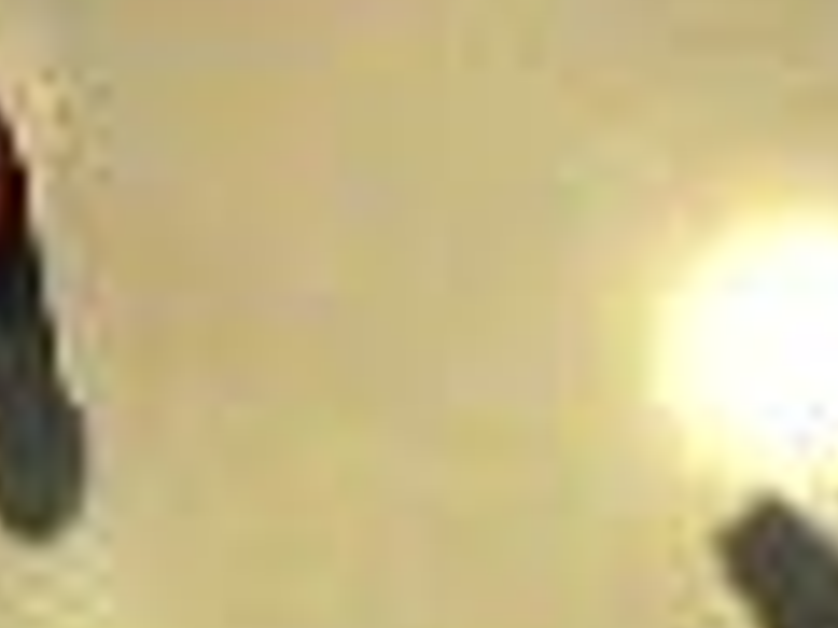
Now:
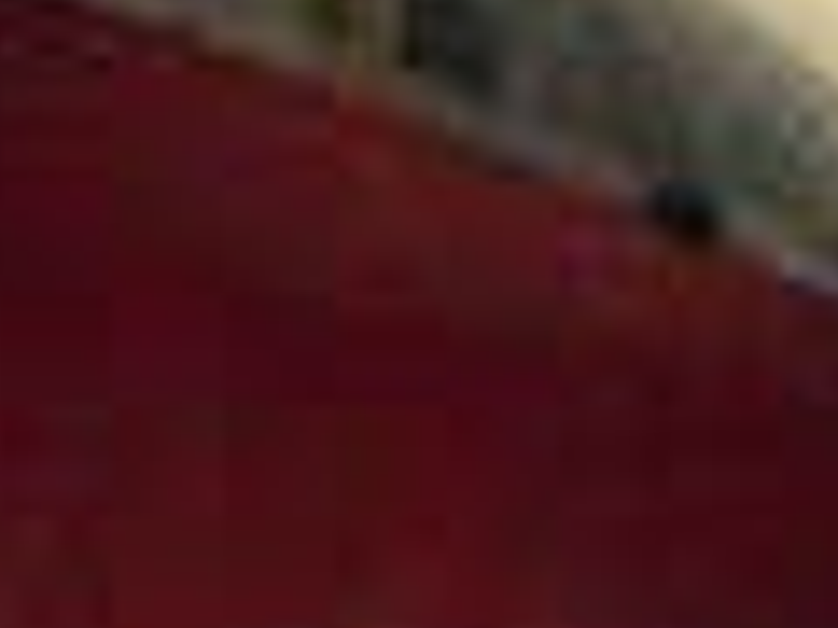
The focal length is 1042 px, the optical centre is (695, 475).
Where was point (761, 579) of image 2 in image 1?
out of view
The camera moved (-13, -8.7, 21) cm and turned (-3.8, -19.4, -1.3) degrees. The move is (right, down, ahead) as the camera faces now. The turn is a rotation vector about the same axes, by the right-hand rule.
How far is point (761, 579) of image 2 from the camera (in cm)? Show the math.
Same point in image 1: out of view, so can't triangulate
Estimated depth: about 6.5 cm
